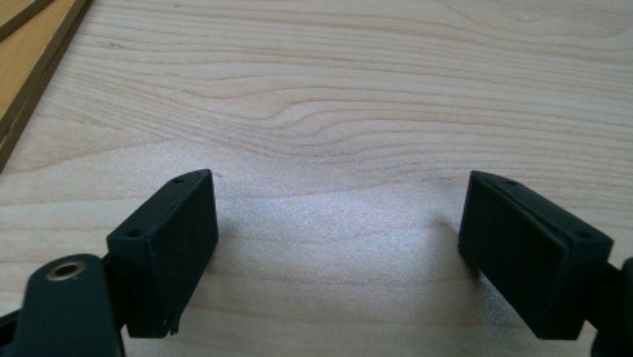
I want to know how far point (94, 120) is from the camera. Around 12.0 cm.
How much is the distance from the boards at (16, 63) to point (601, 168)? Around 21.5 cm.
Ranking point (222, 291) and point (601, 168) by distance from the camera, which comes out farther? Point (601, 168).
Find the depth of point (345, 168). Around 11.4 cm.
How far away does the boards at (16, 63) sit from the point where this was shot? Around 12.3 cm.
